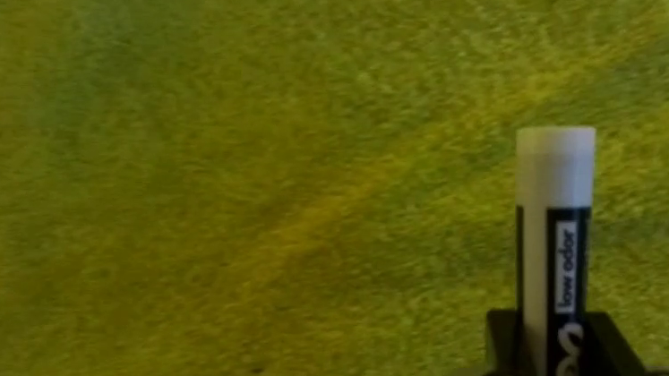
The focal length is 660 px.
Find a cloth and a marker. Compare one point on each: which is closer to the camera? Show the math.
Cloth: pixel (188, 124), depth ≈ 20.3 cm
Marker: pixel (554, 147), depth ≈ 14.7 cm
Compare the depths: 14.7 < 20.3
Answer: marker
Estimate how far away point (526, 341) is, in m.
0.15
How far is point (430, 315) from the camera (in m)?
0.21
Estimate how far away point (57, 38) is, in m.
0.20
